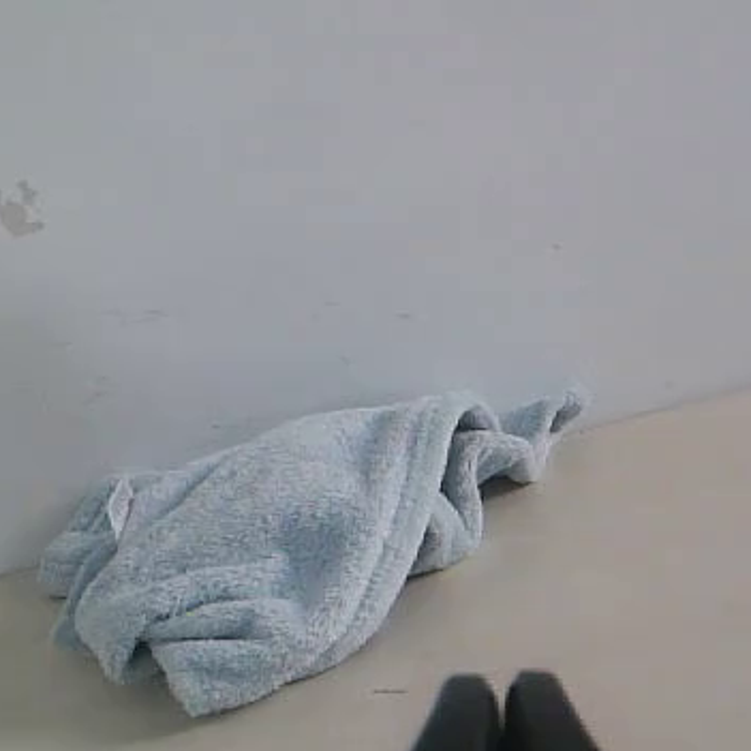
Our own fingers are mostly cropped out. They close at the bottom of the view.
**Question:** The towel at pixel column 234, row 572, relative to the gripper: left side or right side?
**Answer:** Left.

